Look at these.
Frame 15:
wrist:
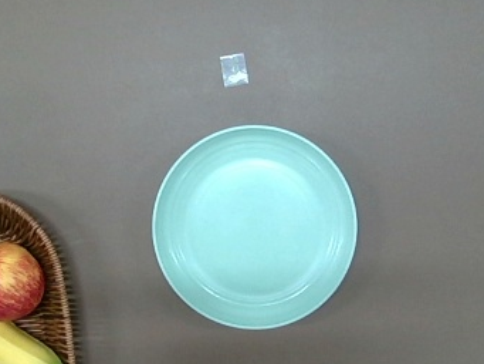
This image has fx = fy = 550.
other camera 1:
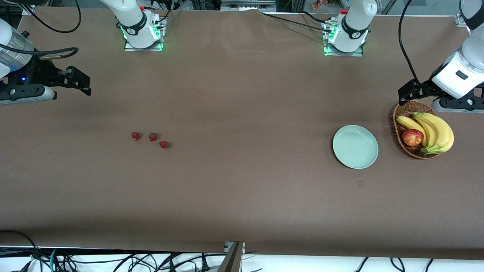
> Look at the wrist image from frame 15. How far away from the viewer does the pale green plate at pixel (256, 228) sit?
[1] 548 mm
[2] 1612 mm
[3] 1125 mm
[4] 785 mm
1
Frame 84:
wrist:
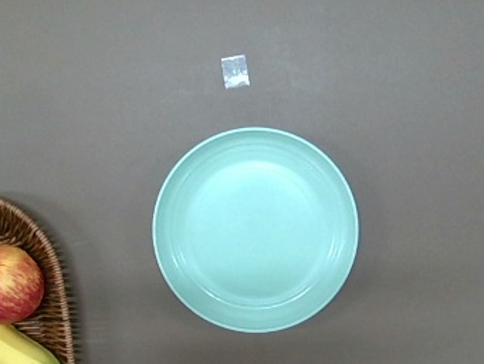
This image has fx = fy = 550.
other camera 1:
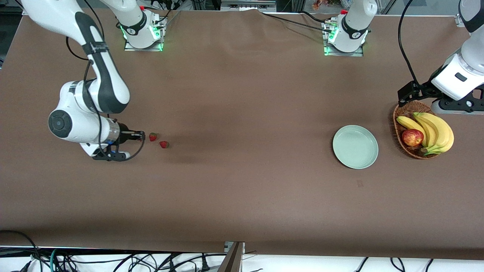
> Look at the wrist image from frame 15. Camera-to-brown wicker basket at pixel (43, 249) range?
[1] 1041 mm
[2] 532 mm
2
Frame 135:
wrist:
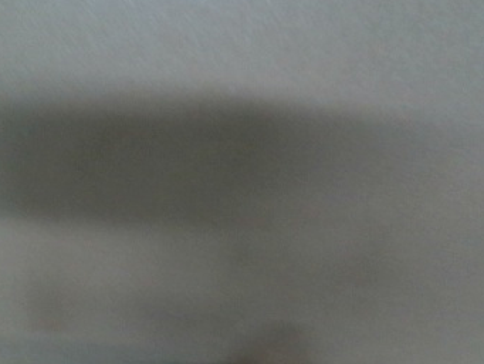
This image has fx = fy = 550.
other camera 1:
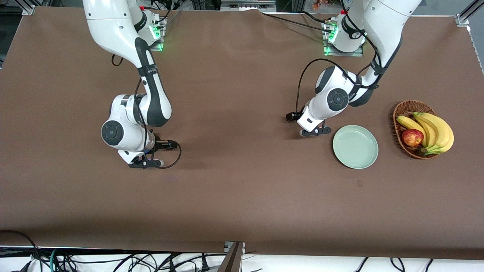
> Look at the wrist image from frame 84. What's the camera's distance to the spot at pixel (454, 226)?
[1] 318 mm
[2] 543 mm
2
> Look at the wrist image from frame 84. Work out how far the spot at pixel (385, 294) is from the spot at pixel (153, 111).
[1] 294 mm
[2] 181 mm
1
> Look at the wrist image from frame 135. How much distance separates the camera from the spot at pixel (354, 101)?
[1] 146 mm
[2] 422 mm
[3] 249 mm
1
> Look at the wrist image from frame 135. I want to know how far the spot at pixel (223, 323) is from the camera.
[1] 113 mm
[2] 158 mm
2
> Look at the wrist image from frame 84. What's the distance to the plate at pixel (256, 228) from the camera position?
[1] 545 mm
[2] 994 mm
1
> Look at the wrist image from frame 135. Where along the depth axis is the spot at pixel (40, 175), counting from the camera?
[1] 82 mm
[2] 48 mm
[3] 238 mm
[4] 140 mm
4
